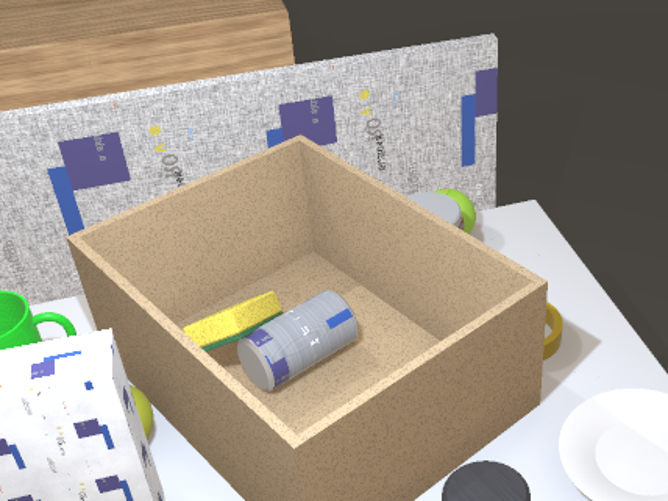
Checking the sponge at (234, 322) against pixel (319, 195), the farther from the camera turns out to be pixel (319, 195).
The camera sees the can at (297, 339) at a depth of 1.01 m.
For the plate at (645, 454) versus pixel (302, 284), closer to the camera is the plate at (645, 454).
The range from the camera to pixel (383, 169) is 1.41 m.
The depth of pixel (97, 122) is 1.27 m.
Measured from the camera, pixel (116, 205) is 1.35 m away.
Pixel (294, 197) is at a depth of 1.16 m.
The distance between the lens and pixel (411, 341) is 1.07 m.
